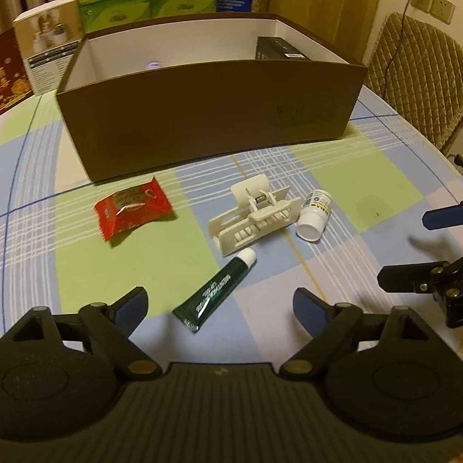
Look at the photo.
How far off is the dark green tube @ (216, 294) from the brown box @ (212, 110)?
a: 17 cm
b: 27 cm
a
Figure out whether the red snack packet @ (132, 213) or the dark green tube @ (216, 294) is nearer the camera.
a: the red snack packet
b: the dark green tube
b
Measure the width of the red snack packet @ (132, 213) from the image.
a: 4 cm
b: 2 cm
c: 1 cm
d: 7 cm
a
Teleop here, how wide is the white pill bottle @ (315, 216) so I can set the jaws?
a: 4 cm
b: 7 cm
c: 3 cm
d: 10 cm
c
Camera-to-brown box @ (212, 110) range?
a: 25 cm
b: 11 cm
a
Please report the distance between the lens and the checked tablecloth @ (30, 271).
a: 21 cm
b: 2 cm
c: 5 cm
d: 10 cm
a
